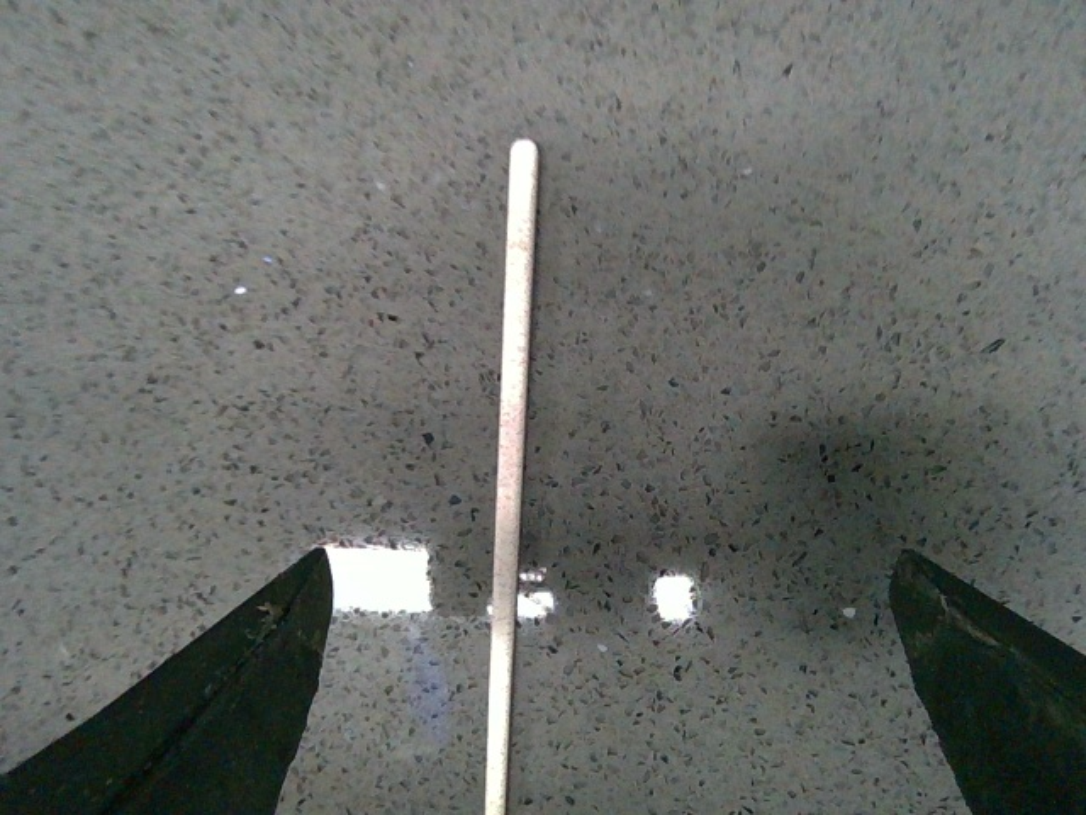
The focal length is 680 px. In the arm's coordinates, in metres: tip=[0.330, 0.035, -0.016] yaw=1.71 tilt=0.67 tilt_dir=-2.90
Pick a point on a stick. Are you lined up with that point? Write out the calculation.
Stick: pixel (521, 157)
Where the gripper would land if lowered straight down: (595, 542)
Error right in the picture ≈ -0.019 m
Error up in the picture ≈ 0.100 m
Picture right, in the arm's axes = (cos(yaw), sin(yaw)) = (cos(1.71), sin(1.71)) = (-0.139, 0.990)
Picture up, in the arm's axes = (-sin(yaw), cos(yaw)) = (-0.990, -0.139)
Move = error right · picture right + error up · picture up = -0.019 · (-0.139, 0.990) + 0.100 · (-0.990, -0.139) = (-0.096, -0.033) m
Target = tip + move = (0.330, 0.035) + (-0.096, -0.033) = (0.234, 0.002) m
Length of the move = √((-0.096)² + (-0.033)²) = 0.102 m
Lined up (within 0.02 m)? 0.102 ≥ 0.02, so no
